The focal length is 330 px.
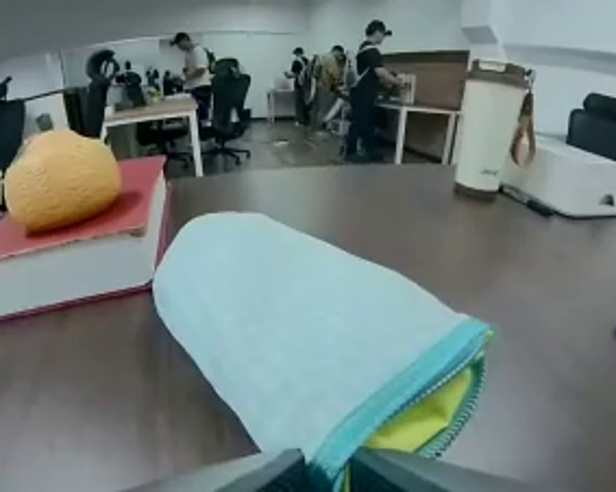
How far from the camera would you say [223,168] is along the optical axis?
3.573 m

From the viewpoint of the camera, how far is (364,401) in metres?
0.104

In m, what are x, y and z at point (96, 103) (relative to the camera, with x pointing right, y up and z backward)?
(-1.198, 0.838, -1.667)

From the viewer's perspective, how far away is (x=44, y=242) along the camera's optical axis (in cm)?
21.0

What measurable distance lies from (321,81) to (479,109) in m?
4.926

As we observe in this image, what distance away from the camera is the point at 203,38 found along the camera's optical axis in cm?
493.3

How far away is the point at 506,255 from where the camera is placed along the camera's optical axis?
0.291 metres

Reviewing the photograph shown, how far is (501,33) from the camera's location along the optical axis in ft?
8.506

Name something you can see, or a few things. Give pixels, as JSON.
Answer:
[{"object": "pouch", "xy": [299, 331]}]

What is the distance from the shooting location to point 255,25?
508.1 centimetres

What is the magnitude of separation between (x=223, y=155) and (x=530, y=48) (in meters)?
3.527

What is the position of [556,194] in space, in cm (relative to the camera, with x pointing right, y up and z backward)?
(37.1, 8.8, -42.1)

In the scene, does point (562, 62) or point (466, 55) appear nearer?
point (562, 62)

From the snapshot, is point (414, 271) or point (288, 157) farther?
point (288, 157)

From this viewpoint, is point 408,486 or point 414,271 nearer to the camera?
point 408,486

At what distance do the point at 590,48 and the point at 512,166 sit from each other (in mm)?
2705

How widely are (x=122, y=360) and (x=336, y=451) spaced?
0.144m

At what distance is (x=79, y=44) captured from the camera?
14.067 feet
